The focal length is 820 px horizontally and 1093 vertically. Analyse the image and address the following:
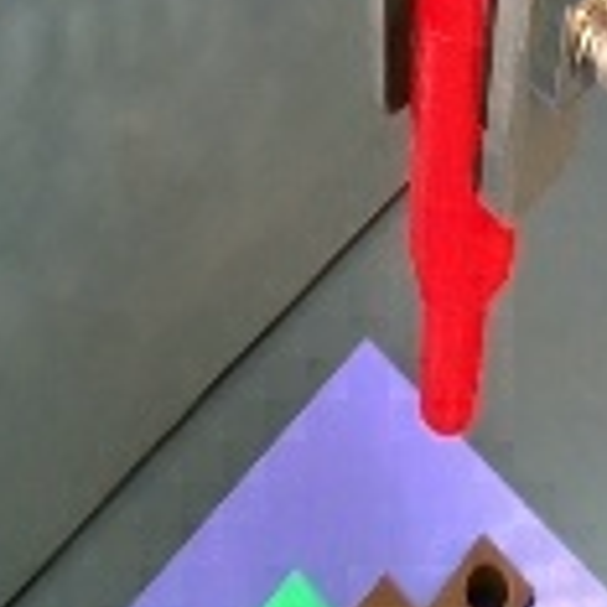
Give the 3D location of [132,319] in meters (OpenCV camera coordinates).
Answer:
(-0.092, 0.006, 0.465)

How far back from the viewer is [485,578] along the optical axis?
361 mm

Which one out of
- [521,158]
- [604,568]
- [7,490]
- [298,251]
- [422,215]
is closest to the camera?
[521,158]

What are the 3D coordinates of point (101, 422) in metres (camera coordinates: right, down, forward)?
(-0.107, 0.048, 0.459)

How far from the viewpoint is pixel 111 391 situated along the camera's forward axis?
461 millimetres

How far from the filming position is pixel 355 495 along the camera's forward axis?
38.9cm

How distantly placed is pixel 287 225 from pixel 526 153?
367 mm

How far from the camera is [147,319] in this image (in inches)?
18.43

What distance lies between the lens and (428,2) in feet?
0.46

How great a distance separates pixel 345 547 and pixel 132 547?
132 millimetres

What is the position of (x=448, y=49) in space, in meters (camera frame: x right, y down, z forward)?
(0.026, -0.033, 0.140)

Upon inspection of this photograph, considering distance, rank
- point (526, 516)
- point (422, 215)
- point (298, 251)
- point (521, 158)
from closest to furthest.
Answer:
point (521, 158)
point (422, 215)
point (526, 516)
point (298, 251)

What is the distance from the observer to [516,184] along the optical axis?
0.464ft

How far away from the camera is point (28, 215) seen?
44.1cm

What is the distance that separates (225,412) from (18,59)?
18.0 cm

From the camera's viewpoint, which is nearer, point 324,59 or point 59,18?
point 59,18

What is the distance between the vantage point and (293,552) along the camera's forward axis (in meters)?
0.38

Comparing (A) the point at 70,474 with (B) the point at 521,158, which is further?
(A) the point at 70,474

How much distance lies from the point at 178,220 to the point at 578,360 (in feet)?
0.79

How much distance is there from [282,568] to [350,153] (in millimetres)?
220

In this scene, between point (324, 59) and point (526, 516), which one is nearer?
point (526, 516)

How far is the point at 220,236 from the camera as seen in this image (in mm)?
485

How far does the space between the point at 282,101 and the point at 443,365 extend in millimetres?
321
